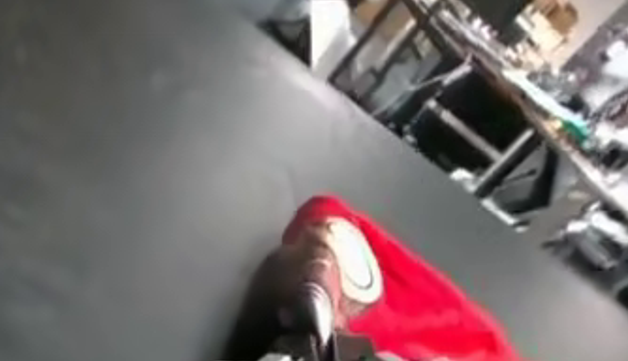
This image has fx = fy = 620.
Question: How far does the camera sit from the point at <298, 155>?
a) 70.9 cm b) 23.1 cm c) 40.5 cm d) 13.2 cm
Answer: c

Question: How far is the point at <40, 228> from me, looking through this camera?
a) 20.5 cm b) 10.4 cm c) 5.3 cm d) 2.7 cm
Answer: a

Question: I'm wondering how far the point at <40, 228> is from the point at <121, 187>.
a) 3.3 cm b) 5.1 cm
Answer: b

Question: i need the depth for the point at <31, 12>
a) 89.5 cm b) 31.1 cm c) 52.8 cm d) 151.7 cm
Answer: b

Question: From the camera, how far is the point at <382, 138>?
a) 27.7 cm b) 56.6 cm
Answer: b

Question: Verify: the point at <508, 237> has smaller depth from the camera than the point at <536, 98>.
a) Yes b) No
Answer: a

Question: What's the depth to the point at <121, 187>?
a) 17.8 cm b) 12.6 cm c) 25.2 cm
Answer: c

